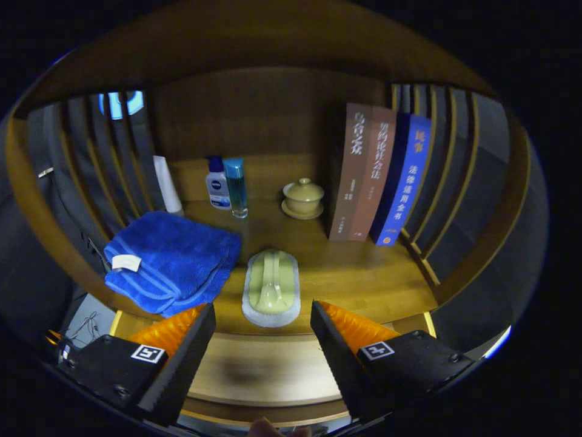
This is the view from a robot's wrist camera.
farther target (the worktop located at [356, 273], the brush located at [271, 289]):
worktop
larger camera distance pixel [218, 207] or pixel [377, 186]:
pixel [218, 207]
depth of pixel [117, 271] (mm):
196
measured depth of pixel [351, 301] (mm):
246
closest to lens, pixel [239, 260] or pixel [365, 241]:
pixel [239, 260]
